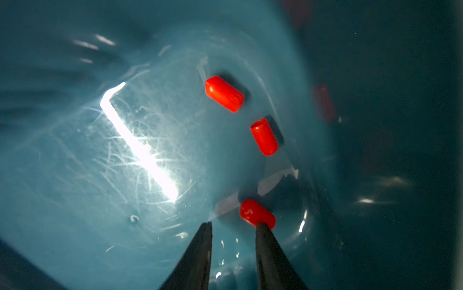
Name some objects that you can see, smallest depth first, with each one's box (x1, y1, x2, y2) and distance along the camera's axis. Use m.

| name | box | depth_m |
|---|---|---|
| red plastic cap | [205, 76, 244, 113] | 0.073 |
| red plastic cap | [250, 118, 278, 156] | 0.082 |
| red plastic cap | [239, 199, 276, 229] | 0.097 |

